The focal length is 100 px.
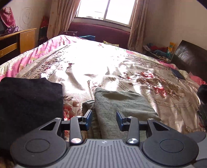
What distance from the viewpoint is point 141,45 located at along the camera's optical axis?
194.5 cm

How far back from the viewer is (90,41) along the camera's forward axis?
1081 mm

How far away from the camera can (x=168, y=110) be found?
33.4 centimetres

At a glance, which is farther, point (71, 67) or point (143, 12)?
point (143, 12)

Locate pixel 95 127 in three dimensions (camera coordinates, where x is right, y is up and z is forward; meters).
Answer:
(-0.019, -0.082, 0.197)

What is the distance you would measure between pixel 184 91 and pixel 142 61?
0.484 m

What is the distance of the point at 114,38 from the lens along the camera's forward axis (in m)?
1.931

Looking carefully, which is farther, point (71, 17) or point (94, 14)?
point (94, 14)

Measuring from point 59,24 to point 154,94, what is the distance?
2199mm

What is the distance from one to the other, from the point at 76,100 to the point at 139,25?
228.0cm

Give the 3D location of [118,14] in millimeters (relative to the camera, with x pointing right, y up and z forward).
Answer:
(359, 1879, 1862)

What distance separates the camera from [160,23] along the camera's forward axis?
164.7cm

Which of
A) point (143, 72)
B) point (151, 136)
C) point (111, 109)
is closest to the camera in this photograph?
point (151, 136)

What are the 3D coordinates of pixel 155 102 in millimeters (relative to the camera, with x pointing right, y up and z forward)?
(212, -54, 355)

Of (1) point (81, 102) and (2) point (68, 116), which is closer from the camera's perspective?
(2) point (68, 116)

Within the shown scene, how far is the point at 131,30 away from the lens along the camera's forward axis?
5.911 feet

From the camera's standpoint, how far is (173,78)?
2.287 feet

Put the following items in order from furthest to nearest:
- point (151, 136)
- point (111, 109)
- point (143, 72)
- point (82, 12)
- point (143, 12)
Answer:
point (82, 12) > point (143, 12) > point (143, 72) > point (111, 109) > point (151, 136)

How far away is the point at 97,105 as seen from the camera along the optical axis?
20.6 centimetres

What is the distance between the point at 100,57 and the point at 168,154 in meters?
0.646

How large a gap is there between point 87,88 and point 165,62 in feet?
4.804

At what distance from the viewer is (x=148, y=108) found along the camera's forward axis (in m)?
0.265

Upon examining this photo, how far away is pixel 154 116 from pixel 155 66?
73.3 cm
